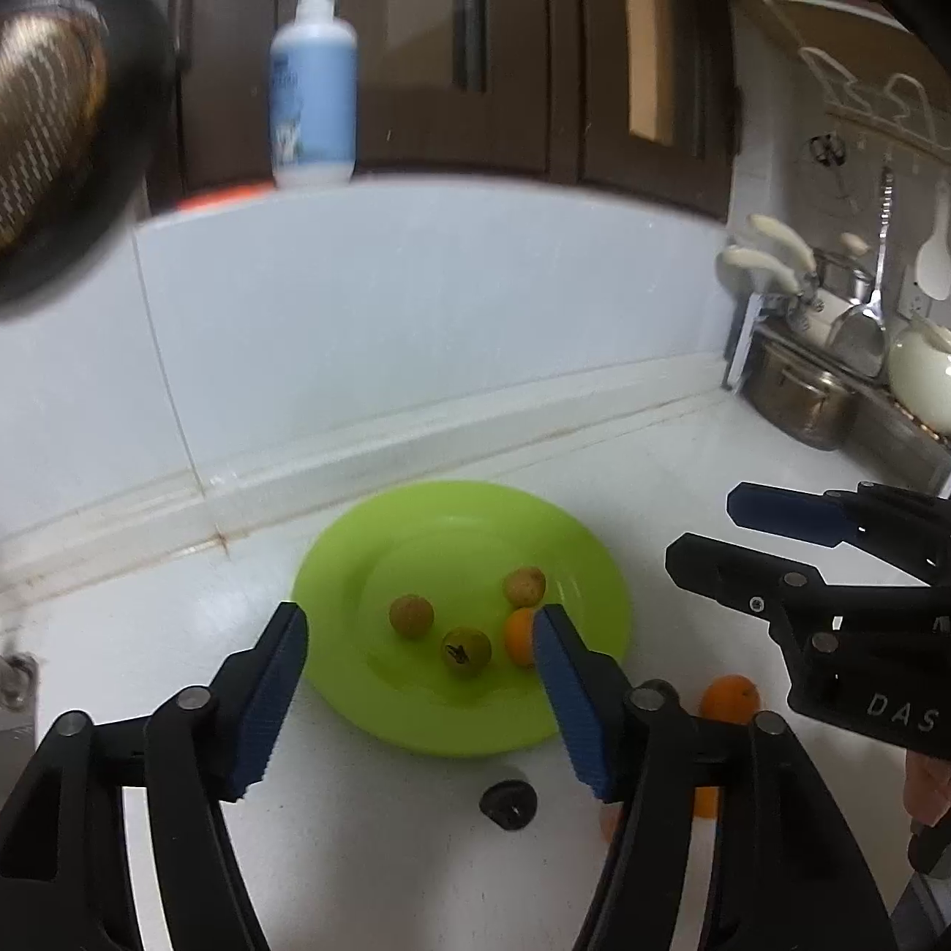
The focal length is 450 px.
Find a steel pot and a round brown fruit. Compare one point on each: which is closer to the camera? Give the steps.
Steel pot: at (797, 394), depth ≈ 43.1 cm
Round brown fruit: at (410, 615), depth ≈ 25.3 cm
Comparison: 25.3 < 43.1
Closer to the camera: round brown fruit
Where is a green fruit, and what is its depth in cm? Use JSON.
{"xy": [463, 648], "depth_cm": 23.2}
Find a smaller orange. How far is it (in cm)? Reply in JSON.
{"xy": [516, 632], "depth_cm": 23.7}
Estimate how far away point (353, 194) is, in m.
0.239
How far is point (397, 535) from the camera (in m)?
0.322
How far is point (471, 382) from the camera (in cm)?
37.6
